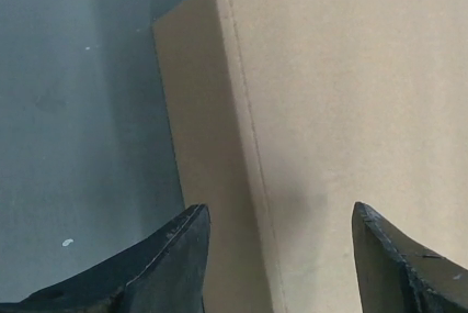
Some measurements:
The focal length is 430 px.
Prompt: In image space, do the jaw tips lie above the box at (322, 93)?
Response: No.

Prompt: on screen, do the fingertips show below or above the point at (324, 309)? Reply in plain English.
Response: In the image, the fingertips are above the point at (324, 309).

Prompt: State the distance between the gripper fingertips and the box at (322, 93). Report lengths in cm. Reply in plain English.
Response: The distance from the fingertips to the box at (322, 93) is 5.0cm.

